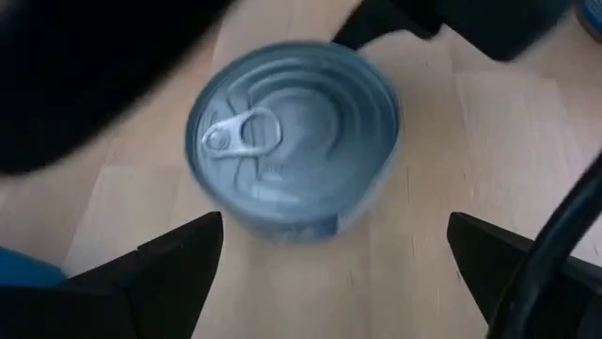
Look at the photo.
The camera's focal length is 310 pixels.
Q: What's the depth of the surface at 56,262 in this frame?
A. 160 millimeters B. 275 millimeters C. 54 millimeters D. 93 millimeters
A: A. 160 millimeters
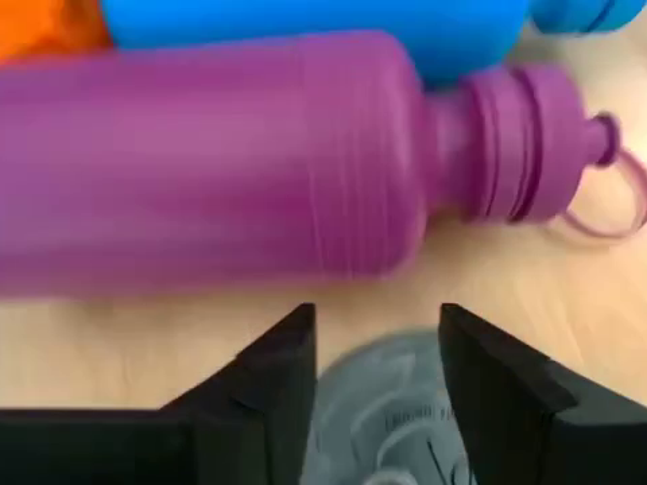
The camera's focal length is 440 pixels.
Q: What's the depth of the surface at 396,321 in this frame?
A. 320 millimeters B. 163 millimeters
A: B. 163 millimeters
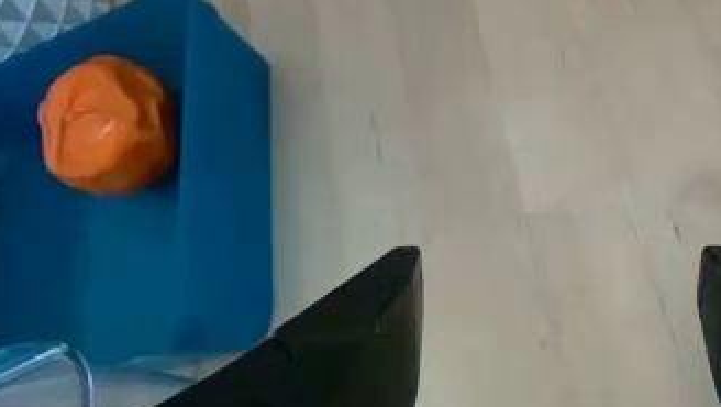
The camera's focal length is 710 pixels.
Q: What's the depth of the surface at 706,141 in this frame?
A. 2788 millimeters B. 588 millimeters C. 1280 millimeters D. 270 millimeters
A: D. 270 millimeters
